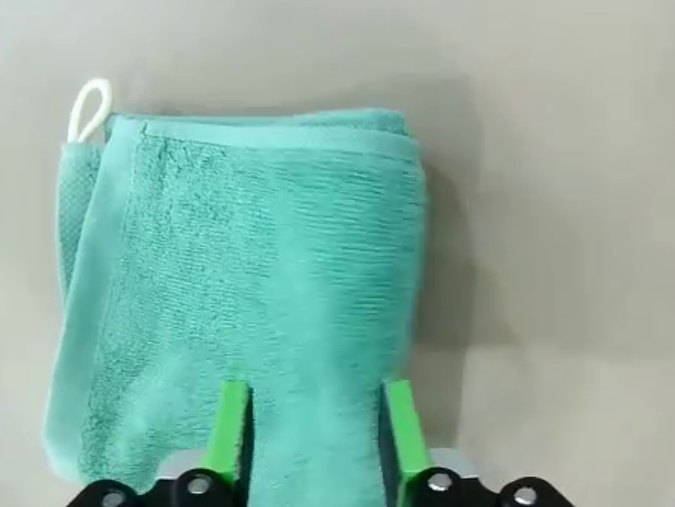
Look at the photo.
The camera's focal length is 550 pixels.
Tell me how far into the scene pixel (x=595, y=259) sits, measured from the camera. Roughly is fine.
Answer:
Somewhere near 17 cm.
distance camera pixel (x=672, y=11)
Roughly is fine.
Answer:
It's about 15 cm away.
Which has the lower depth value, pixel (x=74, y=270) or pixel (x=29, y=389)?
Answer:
Pixel (x=74, y=270), I think.
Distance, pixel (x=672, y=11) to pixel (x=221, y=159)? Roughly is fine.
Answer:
That's roughly 17 cm.
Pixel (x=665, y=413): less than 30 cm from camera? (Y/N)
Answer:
Y.
